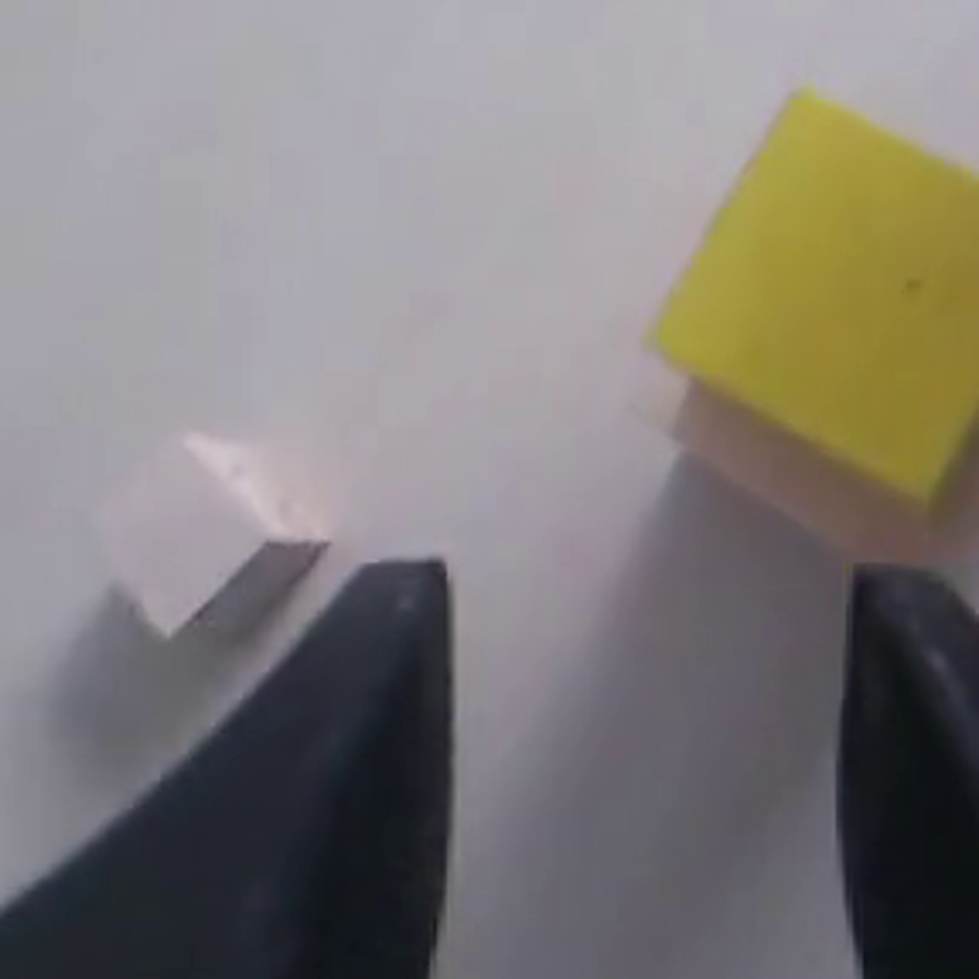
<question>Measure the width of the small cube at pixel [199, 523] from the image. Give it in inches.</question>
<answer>Something like 1.9 in.</answer>
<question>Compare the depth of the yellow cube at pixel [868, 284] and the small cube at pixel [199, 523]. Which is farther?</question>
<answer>Probably the small cube.</answer>
